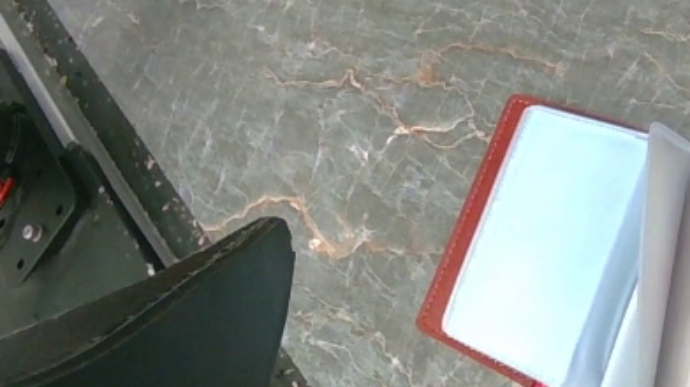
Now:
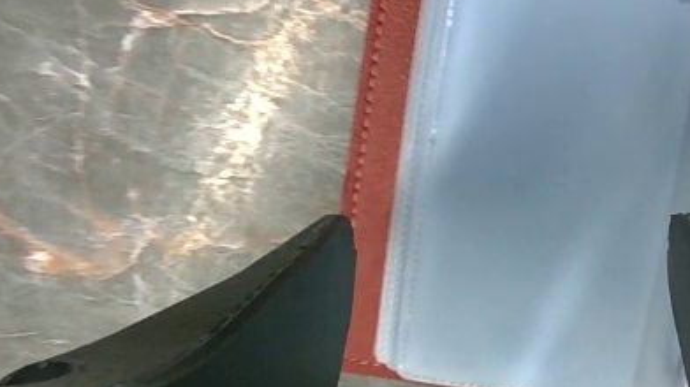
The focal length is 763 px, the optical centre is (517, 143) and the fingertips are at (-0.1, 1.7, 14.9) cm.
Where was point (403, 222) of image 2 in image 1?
[472, 248]
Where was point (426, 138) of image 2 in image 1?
[496, 201]
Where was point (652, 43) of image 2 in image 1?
[619, 160]
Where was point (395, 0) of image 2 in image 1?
[505, 130]
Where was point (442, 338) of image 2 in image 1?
[476, 322]
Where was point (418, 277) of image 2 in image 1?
[469, 281]
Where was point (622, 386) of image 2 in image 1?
[561, 373]
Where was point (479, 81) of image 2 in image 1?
[527, 172]
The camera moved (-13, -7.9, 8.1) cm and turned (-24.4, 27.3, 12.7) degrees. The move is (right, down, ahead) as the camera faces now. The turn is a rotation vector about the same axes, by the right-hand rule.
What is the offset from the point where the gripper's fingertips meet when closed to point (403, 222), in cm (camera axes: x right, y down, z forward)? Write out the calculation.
Match in image 1: (472, 248)
Lens distortion: small
Corrected for the turn = (472, 248) rotated by (24.4, -27.3, -12.7) degrees = (43, -41)
Disparity in x = 43 - 403 = -360 px
Pixels from centre = 43 - 517 = -474 px
Depth = (focal length × move right - pixels from centre × move ahead) / disparity = (763 × (-13) - (-474) × 8.1) / (-360) = (-9919 - (-3839.4)) / (-360) = -6079.6 / (-360) = 16.9 cm
Right of the camera = (x - centre x) × depth / focal length = (403 - 517) × 16.9 / 763 = -2.5 cm
Down from the camera = (y - centre y) × depth / focal length = (222 - 143) × 16.9 / 763 = 1.7 cm
Offset = (right, down, depth) - fingertips = (-2.5, 1.7, 16.9) - (-0.1, 1.7, 14.9) = (-2.4, 0.0, 2.0) cm
Between the fingers? maybe
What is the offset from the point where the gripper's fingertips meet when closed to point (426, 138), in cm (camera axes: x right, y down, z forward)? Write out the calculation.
Match in image 1: (496, 201)
Lens distortion: small
Corrected for the turn = (496, 201) rotated by (24.4, -27.3, -12.7) degrees = (53, -104)
Disparity in x = 53 - 426 = -373 px
Pixels from centre = 53 - 517 = -464 px
Depth = (focal length × move right - pixels from centre × move ahead) / disparity = (763 × (-13) - (-464) × 8.1) / (-373) = (-9919 - (-3758.4)) / (-373) = -6160.6 / (-373) = 16.5 cm
Right of the camera = (x - centre x) × depth / focal length = (426 - 517) × 16.5 / 763 = -2.0 cm
Down from the camera = (y - centre y) × depth / focal length = (138 - 143) × 16.5 / 763 = -0.1 cm
Offset = (right, down, depth) - fingertips = (-2.0, -0.1, 16.5) - (-0.1, 1.7, 14.9) = (-1.9, -1.8, 1.6) cm
Between the fingers? no
